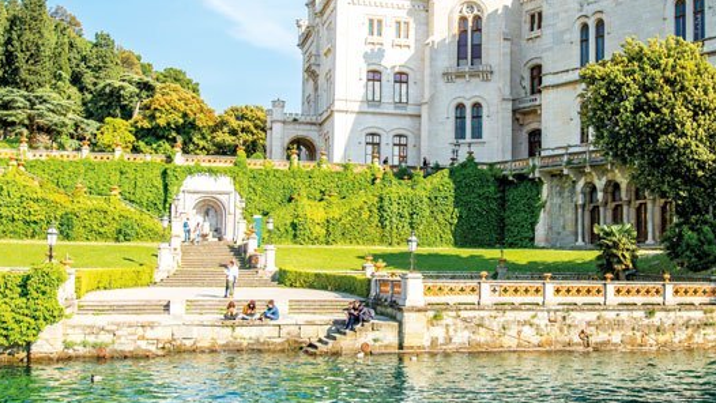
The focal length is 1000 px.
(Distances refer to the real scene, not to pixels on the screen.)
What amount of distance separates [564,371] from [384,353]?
17.7 ft

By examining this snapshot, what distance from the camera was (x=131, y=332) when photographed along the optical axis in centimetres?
2809

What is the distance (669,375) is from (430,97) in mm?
35607

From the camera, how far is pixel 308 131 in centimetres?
6685

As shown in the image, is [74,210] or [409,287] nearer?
[409,287]

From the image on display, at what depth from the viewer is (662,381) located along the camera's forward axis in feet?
79.8

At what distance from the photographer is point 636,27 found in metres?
47.9

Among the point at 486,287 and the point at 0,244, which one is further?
the point at 0,244

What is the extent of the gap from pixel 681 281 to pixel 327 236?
22662mm

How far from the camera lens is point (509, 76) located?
58.1 metres

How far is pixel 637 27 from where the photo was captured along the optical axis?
47.9 metres

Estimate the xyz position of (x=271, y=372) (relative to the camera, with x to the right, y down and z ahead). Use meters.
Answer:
(-2.07, 4.16, 25.50)

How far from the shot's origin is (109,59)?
265ft

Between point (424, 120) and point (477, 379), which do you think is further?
point (424, 120)

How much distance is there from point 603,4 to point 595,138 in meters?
15.1

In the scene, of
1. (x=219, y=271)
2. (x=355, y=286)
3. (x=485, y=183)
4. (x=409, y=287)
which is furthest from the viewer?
(x=485, y=183)

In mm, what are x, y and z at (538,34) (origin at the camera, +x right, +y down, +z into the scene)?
(10656, -9822, 57823)

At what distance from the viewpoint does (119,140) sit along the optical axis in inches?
2551

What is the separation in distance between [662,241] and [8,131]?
45.8 m

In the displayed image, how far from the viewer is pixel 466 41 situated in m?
59.0

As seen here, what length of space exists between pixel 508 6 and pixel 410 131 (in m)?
9.56

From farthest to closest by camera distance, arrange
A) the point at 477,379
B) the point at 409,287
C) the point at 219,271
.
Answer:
the point at 219,271 → the point at 409,287 → the point at 477,379

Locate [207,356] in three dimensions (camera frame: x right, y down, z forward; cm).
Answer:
(-401, 413, 2818)
